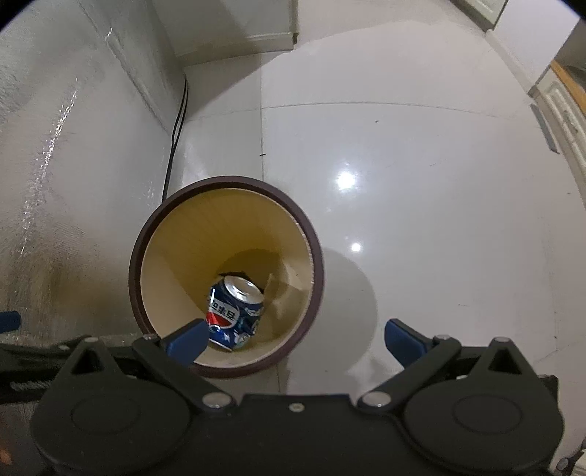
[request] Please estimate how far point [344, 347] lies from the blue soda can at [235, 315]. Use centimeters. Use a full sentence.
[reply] distance from point [344, 347] to the blue soda can at [235, 315] is roughly 25.1 centimeters
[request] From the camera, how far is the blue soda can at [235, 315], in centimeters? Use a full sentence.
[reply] The scene depth at the blue soda can at [235, 315] is 40.0 centimeters.
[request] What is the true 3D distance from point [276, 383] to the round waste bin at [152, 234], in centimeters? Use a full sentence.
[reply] The distance from point [276, 383] to the round waste bin at [152, 234] is 37.8 centimeters.
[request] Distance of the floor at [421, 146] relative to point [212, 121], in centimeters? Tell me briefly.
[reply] Straight-line distance, point [212, 121] to the floor at [421, 146]: 58.1 centimeters.
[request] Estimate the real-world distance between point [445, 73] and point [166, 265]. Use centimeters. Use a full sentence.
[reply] Measured in 3D, the distance from point [445, 73] to point [166, 265] is 106.8 centimeters.
